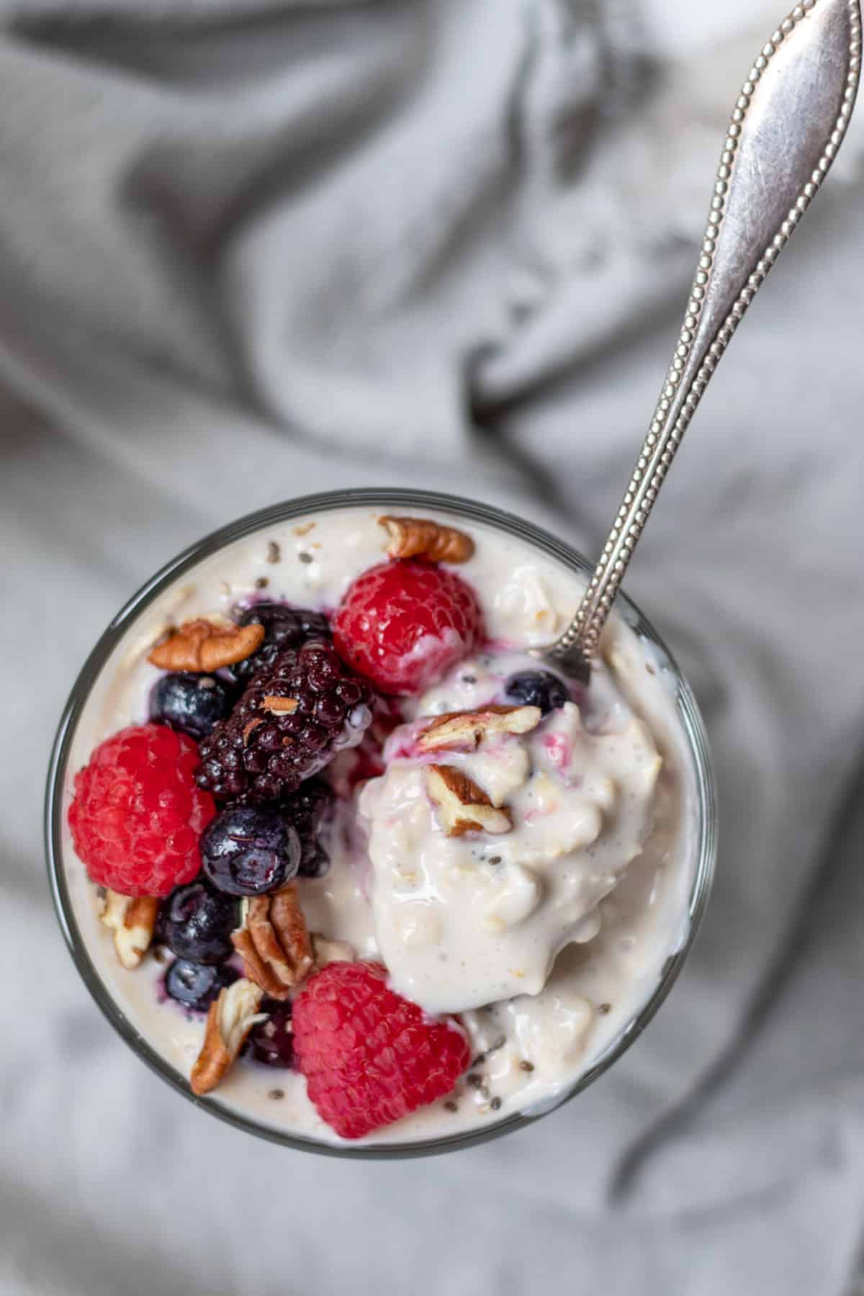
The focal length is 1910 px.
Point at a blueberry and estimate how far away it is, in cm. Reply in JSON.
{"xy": [309, 823], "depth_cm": 24.5}
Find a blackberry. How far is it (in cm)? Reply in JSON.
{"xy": [285, 726], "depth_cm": 23.4}
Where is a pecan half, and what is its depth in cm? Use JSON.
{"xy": [477, 726], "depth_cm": 24.1}
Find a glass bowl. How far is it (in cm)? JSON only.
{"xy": [129, 625], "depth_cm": 26.4}
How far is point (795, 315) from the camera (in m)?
0.333
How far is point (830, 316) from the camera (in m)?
0.333
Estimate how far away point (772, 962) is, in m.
0.320
